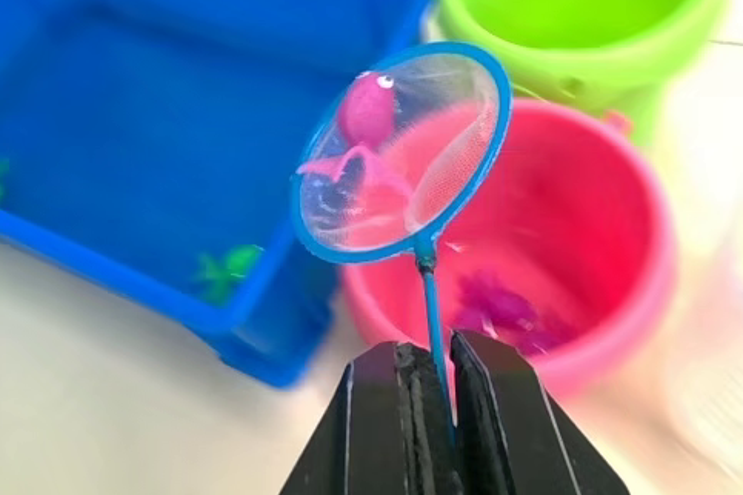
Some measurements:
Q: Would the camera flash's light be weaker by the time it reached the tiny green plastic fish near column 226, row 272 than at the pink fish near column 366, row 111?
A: Yes
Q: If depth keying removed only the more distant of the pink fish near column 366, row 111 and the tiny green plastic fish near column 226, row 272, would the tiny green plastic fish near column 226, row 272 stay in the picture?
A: No
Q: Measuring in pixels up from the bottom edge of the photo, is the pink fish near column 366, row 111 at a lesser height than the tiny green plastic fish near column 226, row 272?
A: No
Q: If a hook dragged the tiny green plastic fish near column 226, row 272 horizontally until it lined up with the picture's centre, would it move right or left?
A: Right
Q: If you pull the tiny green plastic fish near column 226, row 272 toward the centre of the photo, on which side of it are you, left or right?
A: Right
